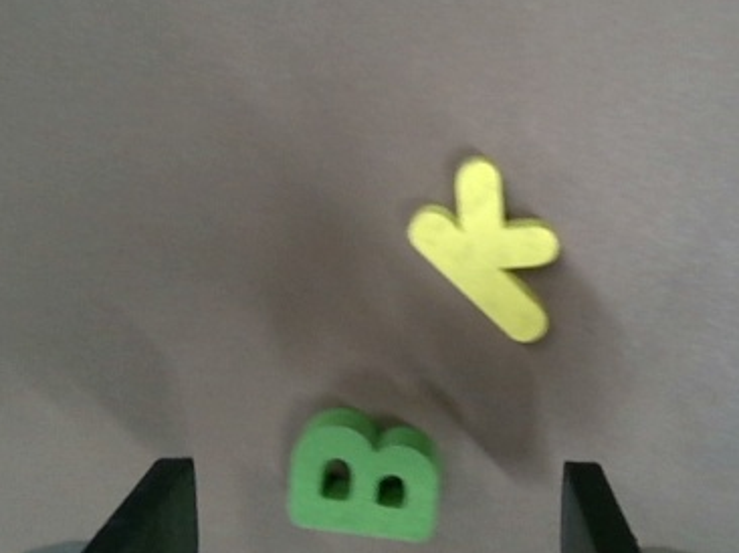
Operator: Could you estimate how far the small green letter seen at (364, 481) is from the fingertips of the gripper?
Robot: 0.9 cm
